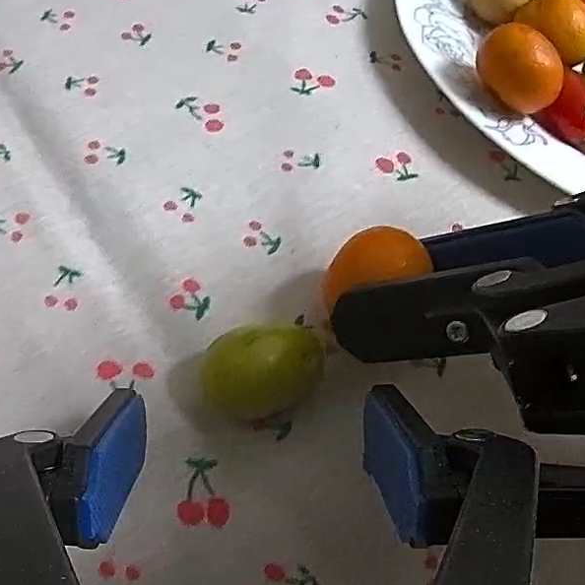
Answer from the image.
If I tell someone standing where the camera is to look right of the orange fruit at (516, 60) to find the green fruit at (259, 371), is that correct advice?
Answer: No
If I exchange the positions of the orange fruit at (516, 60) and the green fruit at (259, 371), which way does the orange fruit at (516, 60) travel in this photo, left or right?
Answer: Left
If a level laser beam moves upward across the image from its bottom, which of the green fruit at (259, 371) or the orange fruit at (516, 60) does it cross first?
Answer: The green fruit
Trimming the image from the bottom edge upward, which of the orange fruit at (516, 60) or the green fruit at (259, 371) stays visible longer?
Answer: The orange fruit
